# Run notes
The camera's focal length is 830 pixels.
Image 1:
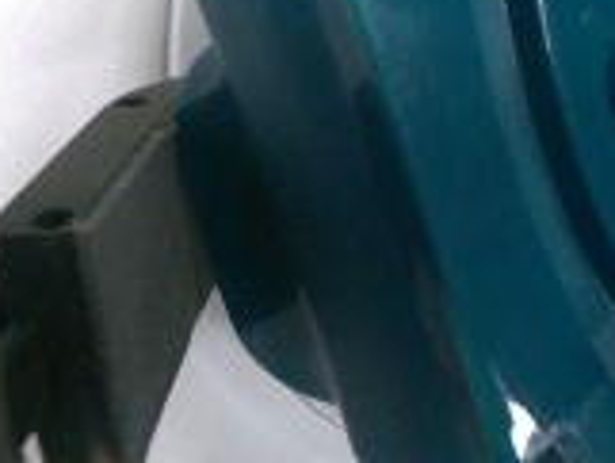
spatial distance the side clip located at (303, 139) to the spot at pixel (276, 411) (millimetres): 78
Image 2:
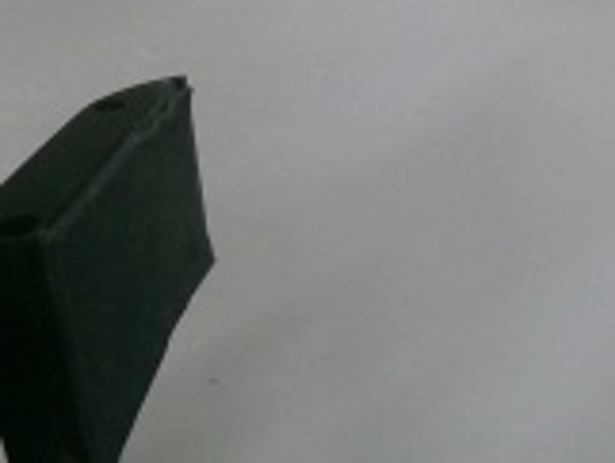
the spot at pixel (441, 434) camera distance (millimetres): 149
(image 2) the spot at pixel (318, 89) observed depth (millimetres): 171
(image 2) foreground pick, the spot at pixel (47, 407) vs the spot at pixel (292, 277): spot at pixel (47, 407)
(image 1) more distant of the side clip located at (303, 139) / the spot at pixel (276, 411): spot at pixel (276, 411)
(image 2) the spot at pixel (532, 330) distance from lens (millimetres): 157
